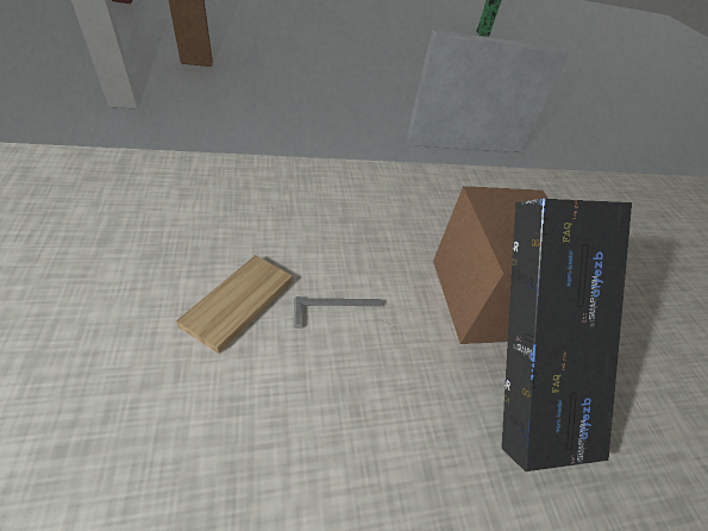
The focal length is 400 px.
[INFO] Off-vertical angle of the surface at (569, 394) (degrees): 44 degrees
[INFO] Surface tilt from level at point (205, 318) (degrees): 0 degrees
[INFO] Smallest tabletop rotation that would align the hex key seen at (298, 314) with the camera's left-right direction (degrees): 4 degrees
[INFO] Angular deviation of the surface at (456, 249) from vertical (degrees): 0 degrees
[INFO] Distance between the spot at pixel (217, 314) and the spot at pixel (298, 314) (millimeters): 52 mm
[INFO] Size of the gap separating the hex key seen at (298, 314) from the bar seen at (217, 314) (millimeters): 11 mm
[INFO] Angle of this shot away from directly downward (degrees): 43 degrees
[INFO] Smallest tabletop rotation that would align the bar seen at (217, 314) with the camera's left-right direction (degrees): 58 degrees
